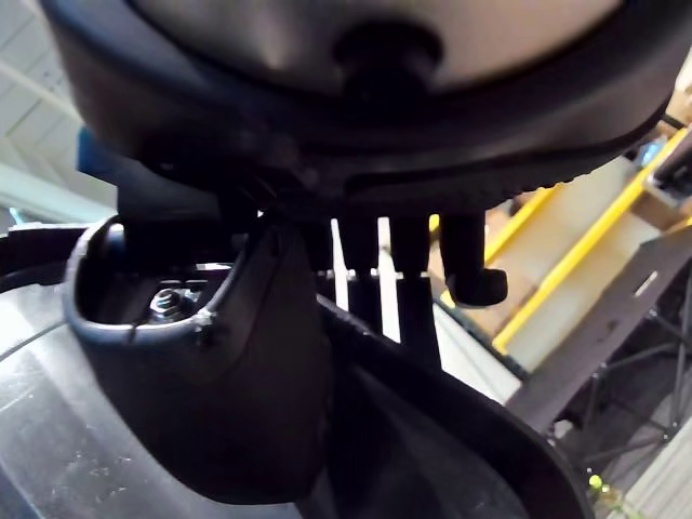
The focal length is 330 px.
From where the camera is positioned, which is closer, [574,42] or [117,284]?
[574,42]

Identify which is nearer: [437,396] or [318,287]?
[437,396]

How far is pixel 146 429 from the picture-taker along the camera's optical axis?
60mm

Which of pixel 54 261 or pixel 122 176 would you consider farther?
pixel 54 261

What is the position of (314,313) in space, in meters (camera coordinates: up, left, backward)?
(-0.011, 0.009, -0.074)

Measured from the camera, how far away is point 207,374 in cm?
5.5

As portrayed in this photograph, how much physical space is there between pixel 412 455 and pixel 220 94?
0.080 m

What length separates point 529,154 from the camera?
0.188 ft

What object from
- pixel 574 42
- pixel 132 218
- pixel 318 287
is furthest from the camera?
pixel 318 287

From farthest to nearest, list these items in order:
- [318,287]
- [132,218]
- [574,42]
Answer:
[318,287] → [132,218] → [574,42]

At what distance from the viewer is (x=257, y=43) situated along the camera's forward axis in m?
0.046

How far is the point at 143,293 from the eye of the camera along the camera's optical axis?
69 millimetres

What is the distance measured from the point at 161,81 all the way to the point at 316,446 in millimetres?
75

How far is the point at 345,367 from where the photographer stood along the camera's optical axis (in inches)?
3.29

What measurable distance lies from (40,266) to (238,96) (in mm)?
121

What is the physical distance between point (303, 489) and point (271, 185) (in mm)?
64

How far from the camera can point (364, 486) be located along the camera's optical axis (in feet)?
0.234

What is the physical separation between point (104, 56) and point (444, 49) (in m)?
0.049

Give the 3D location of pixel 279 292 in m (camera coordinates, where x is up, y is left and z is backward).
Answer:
(-0.006, 0.015, -0.065)

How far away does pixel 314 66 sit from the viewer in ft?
0.159

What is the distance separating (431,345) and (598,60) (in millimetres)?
93

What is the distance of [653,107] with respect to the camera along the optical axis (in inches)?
2.17

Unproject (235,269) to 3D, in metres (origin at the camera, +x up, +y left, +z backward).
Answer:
(-0.001, 0.021, -0.058)
